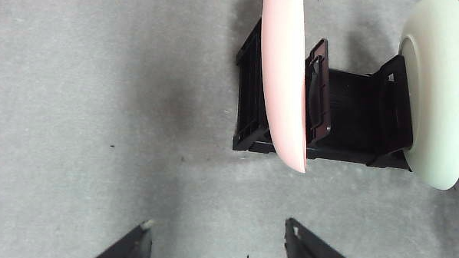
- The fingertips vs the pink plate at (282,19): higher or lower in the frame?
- Lower.
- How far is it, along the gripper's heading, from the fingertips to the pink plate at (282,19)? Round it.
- About 6 in.
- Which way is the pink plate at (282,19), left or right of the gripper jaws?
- Right.
